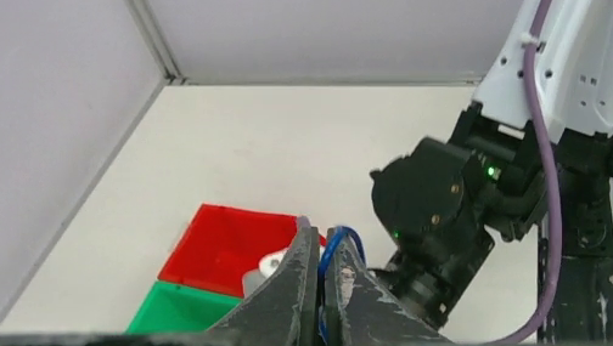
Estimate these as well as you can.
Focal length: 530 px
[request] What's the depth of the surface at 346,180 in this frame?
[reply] 78.2 centimetres
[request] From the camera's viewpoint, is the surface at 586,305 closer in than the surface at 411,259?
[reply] no
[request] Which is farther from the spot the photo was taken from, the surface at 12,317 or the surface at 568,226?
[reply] the surface at 12,317
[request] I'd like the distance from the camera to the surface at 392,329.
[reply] 7.7 centimetres
